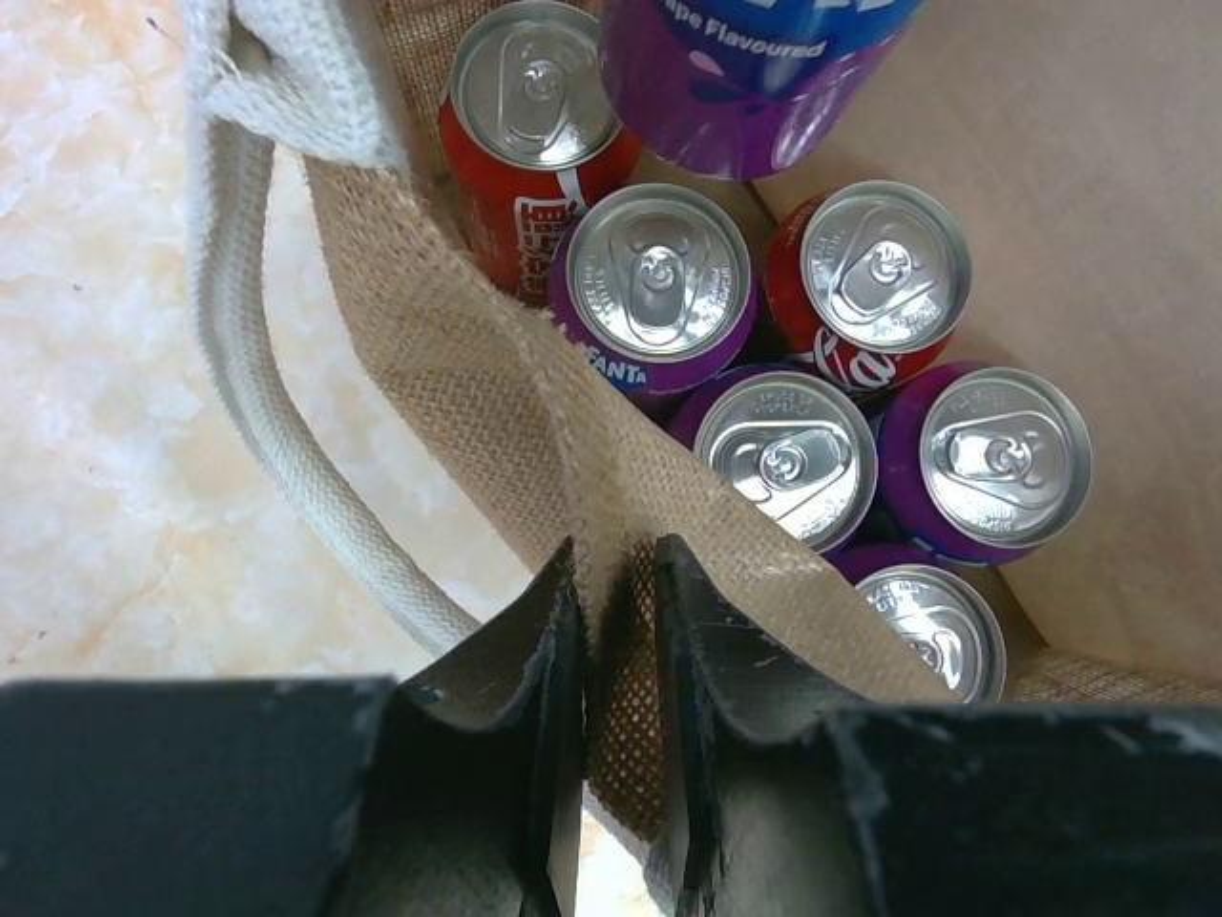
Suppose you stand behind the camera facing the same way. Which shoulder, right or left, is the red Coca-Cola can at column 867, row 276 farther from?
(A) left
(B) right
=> A
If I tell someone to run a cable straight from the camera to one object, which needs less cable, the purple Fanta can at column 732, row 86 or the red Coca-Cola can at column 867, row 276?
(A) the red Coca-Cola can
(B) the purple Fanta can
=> B
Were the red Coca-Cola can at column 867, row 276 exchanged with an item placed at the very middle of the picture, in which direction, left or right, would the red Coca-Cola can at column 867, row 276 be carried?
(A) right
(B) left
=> B
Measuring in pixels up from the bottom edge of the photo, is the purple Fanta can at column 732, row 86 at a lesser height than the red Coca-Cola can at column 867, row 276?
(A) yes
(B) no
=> B
